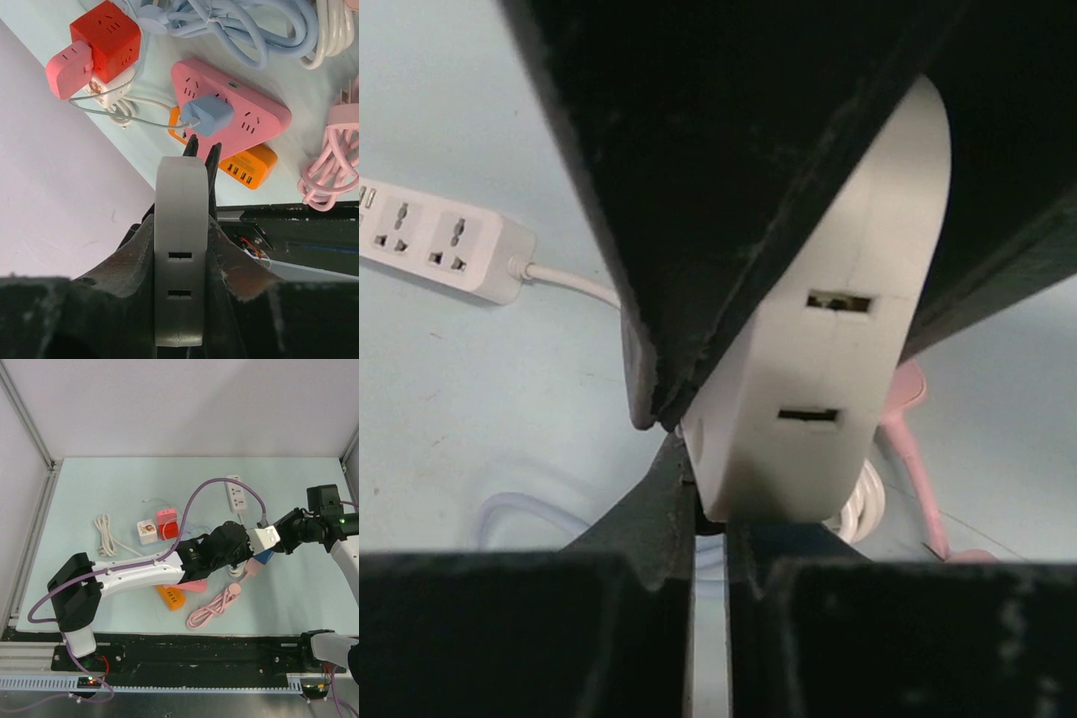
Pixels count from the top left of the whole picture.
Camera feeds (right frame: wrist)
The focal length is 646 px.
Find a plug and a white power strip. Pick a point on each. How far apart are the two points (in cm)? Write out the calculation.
Plug: at (817, 376), depth ≈ 6.7 cm
White power strip: at (421, 233), depth ≈ 38.7 cm
Difference in the image plane ≈ 20.7 cm
Depth difference = 38.7 - 6.7 = 32.0 cm
Straight-line distance = √(difference in the image plane² + depth difference²) = √(20.7² + 32.0²) = 38.1 cm
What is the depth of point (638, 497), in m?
0.101
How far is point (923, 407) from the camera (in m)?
0.297
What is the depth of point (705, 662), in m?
0.084
